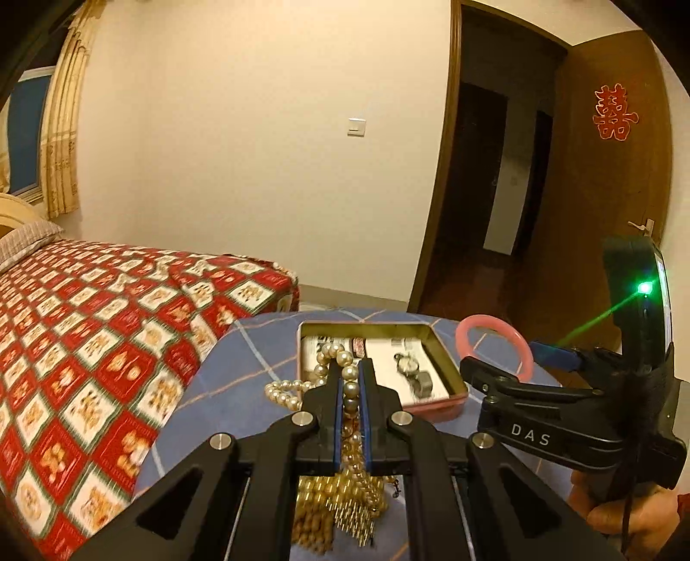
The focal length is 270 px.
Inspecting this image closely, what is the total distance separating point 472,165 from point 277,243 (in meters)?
2.376

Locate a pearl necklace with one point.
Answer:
(340, 358)

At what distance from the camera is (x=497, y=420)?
0.352 ft

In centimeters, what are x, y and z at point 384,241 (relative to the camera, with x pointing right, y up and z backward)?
(20.2, 30.7, -144.4)

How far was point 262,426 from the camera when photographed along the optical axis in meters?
0.261

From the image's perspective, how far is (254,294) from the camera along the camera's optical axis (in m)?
0.516

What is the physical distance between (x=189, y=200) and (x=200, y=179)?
0.166m

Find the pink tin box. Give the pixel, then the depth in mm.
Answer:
(436, 405), 268 mm

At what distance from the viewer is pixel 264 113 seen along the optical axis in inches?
45.69

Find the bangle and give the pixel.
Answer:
(463, 336)

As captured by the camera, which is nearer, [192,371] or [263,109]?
[192,371]

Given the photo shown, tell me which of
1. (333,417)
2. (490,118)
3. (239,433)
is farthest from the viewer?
(490,118)

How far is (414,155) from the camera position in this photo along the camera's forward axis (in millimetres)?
1196

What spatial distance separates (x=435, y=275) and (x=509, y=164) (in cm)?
174.4

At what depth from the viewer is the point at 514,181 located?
2481mm

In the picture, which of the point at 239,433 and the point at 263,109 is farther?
the point at 263,109

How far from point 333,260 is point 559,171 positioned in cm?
156.1

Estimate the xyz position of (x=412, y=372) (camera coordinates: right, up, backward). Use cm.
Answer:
(8.9, -10.3, -34.6)

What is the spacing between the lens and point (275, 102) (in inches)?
44.41

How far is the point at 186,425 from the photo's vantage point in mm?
232
